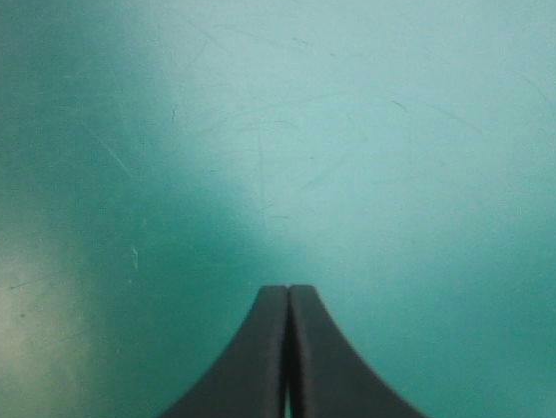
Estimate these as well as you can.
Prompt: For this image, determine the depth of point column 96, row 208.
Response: 22 cm.

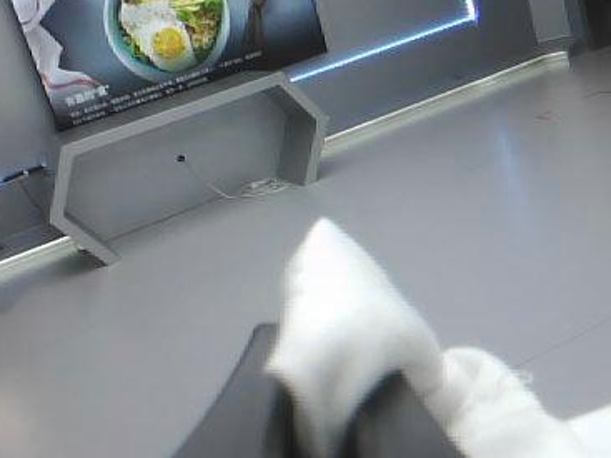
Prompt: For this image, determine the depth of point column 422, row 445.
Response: 9 cm.

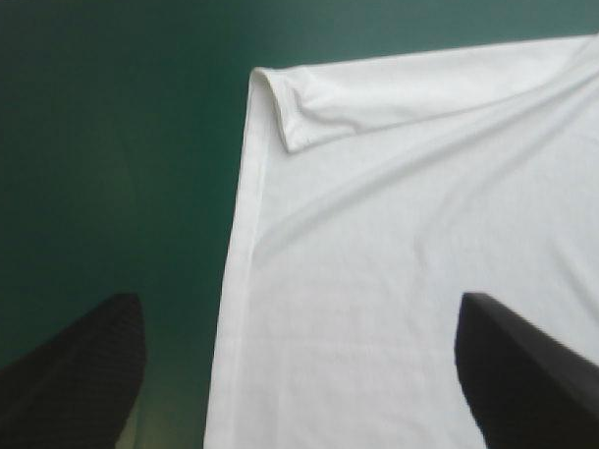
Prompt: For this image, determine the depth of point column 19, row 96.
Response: 47 cm.

